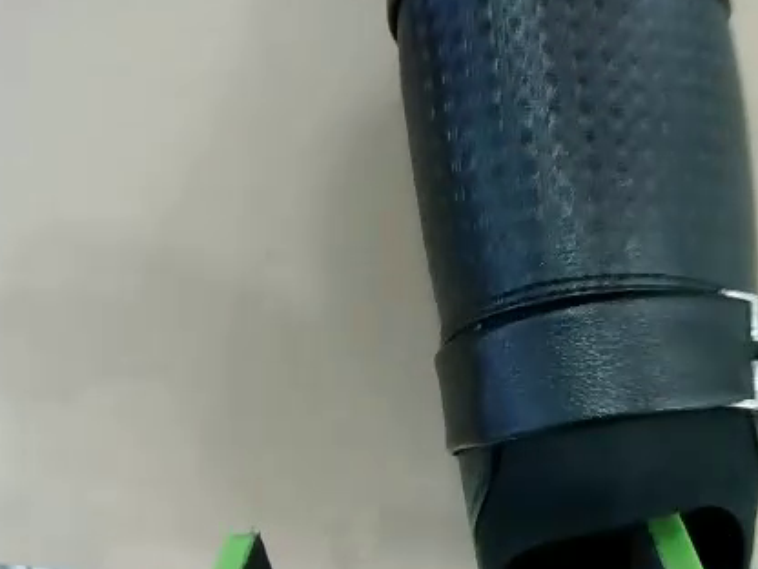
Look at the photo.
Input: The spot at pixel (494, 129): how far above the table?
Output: about 57 millimetres
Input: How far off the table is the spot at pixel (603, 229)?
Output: about 70 millimetres
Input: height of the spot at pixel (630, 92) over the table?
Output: about 56 millimetres
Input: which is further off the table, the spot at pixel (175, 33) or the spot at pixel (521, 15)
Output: the spot at pixel (521, 15)
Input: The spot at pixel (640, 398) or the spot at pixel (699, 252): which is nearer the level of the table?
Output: the spot at pixel (699, 252)
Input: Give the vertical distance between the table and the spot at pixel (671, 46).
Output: about 47 millimetres
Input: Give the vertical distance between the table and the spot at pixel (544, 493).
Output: about 93 millimetres
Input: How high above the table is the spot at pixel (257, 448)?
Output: about 0 millimetres
